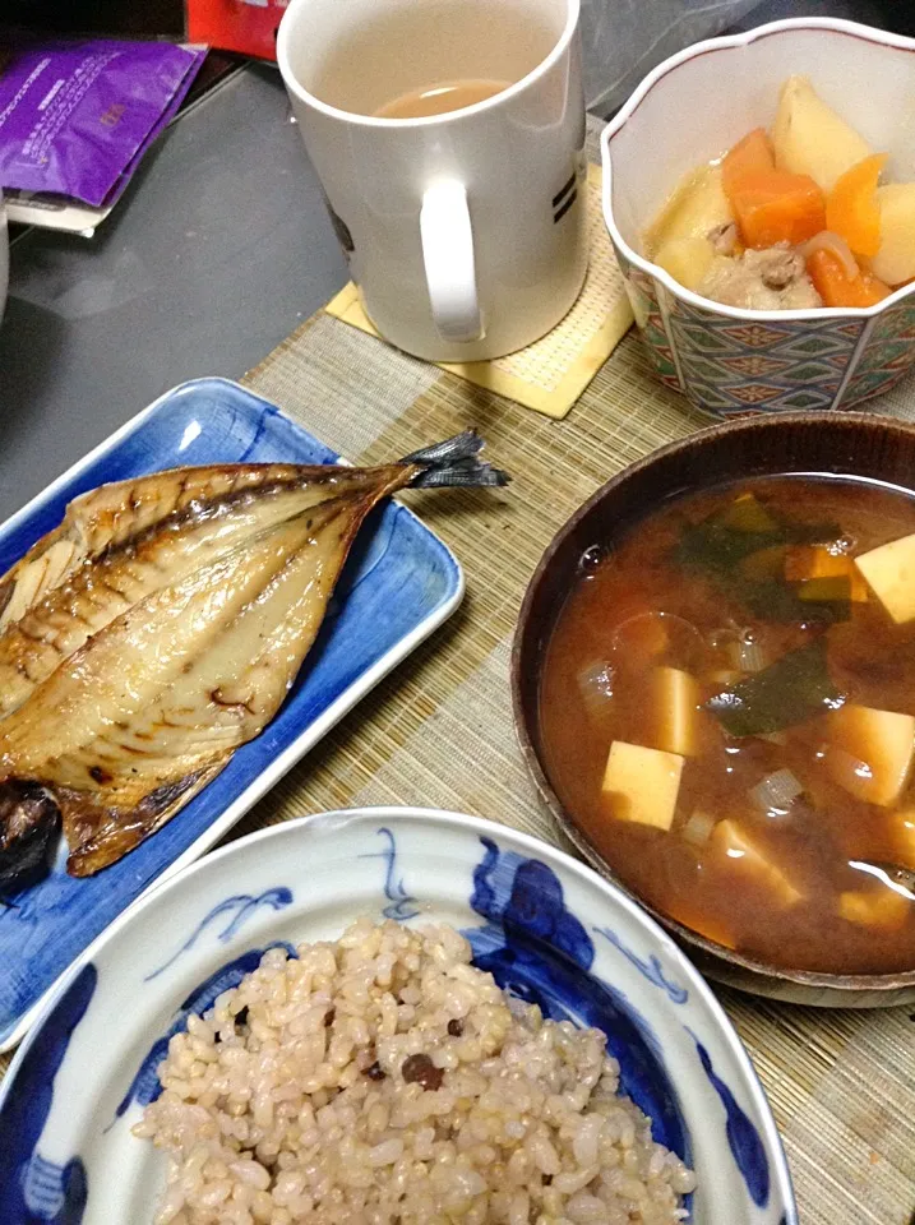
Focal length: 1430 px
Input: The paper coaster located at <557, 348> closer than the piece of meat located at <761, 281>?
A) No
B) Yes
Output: A)
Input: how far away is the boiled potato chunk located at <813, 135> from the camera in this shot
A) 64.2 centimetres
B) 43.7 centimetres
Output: B)
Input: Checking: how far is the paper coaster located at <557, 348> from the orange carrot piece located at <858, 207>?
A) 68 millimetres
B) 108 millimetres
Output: B)
